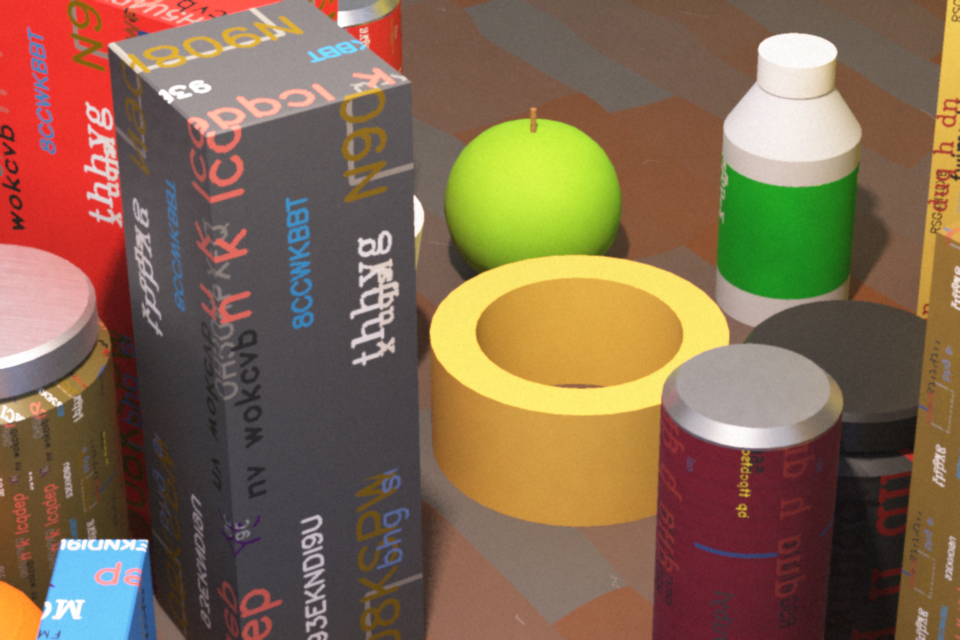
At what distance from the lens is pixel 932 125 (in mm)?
1175

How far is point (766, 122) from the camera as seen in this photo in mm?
989

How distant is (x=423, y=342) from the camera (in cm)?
102.1

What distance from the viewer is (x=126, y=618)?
74.8 centimetres

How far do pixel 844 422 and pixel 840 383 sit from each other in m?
0.018

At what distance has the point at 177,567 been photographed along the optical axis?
851 mm

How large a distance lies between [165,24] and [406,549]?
0.185m

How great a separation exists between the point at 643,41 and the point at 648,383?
1.240 feet

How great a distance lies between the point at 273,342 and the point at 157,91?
82mm

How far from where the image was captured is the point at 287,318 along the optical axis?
763 millimetres

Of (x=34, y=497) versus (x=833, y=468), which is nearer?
(x=833, y=468)

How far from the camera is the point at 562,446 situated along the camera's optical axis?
2.951 ft

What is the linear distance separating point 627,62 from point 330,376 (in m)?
0.485

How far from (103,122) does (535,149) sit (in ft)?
0.771

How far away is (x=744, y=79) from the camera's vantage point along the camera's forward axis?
3.989 ft

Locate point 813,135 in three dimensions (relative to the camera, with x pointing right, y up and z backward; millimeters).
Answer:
(128, 71, -986)

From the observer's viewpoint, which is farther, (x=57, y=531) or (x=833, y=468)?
(x=57, y=531)

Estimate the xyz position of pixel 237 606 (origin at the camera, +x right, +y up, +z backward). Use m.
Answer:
(-0.076, -0.090, -0.808)

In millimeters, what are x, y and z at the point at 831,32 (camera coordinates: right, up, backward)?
(172, 141, -1258)

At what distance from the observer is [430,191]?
1.126 metres
